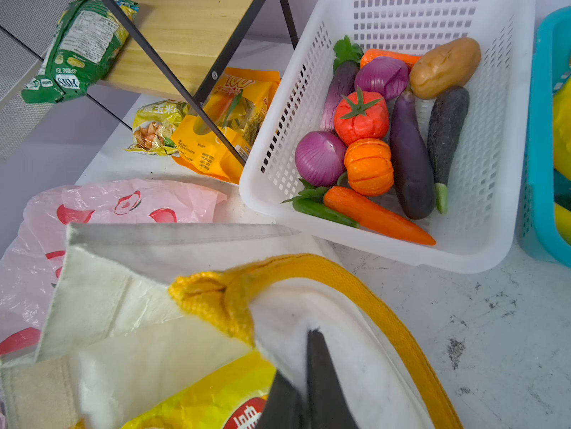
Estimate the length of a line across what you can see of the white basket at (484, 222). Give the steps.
Real span ~ 26.5 cm
Opposite edges: (268, 110), (525, 139)
Apparent span = sqrt((525 - 268)**2 + (139 - 110)**2) = 259 px
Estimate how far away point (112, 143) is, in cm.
55.6
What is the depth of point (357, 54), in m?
0.39
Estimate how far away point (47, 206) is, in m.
0.38
